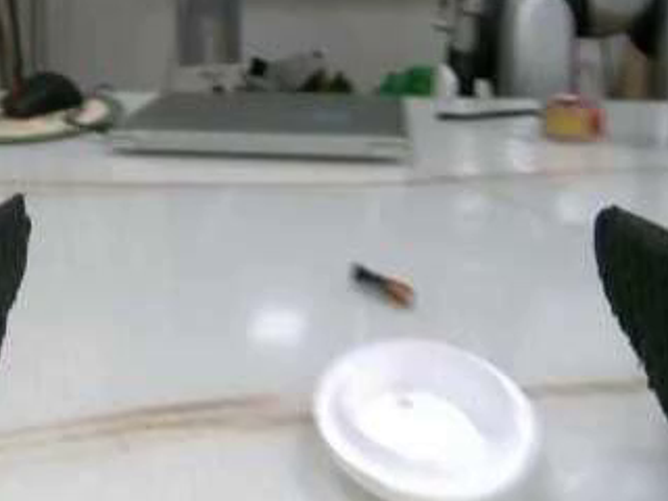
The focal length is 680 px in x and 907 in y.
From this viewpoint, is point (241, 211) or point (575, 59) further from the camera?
point (575, 59)

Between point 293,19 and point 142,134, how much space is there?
6.091 ft

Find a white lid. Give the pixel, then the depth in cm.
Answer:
(426, 424), 32.6 cm

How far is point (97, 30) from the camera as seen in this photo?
2.534 m

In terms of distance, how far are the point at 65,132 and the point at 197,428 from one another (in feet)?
1.708

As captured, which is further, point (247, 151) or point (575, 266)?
point (247, 151)

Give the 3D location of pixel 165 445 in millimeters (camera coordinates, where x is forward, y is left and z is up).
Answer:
(318, 80, -70)

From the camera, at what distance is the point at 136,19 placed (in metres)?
2.509

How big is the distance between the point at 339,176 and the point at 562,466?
1.210 feet

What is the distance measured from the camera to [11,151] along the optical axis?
2.315 feet

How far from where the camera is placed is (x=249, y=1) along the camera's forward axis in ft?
8.041

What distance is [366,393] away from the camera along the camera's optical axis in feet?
1.114

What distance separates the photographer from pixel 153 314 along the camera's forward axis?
0.423 meters

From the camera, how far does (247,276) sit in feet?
1.563

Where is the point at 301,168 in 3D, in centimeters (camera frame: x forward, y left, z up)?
(67.4, 3.4, 6.2)

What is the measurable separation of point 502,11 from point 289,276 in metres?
0.616

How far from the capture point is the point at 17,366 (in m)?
0.368

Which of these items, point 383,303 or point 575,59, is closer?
point 383,303
